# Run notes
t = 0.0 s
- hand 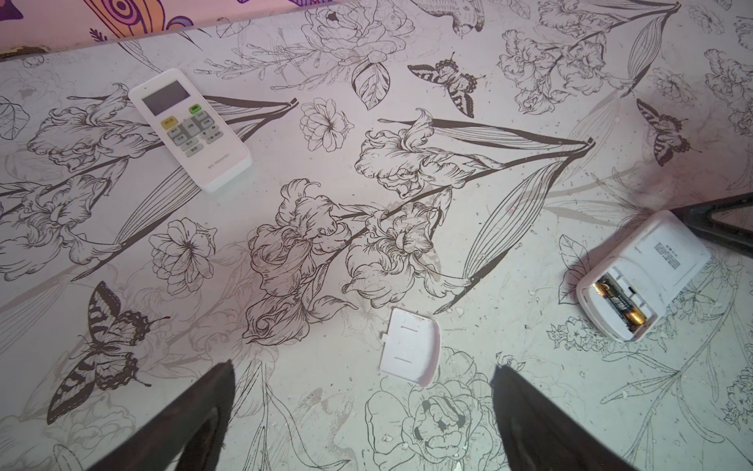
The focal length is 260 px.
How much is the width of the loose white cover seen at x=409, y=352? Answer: about 4.8 centimeters
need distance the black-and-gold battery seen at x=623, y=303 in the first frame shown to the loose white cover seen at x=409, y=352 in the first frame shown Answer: about 19.2 centimeters
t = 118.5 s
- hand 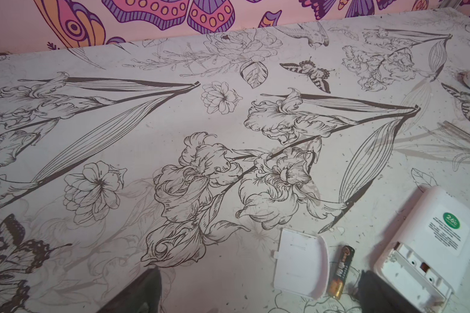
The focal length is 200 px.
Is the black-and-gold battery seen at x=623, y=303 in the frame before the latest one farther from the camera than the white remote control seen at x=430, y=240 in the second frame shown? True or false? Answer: true
